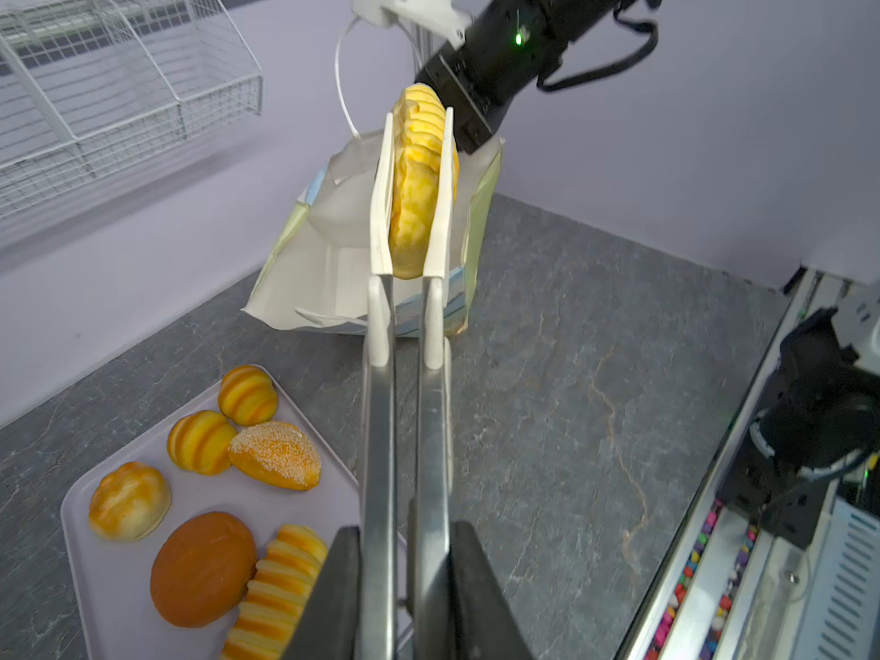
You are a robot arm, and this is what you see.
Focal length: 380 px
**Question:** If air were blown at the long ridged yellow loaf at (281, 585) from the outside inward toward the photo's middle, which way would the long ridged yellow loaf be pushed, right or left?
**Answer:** right

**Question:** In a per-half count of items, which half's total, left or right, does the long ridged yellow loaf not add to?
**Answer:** right

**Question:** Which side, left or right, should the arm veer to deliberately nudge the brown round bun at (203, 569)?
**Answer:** left

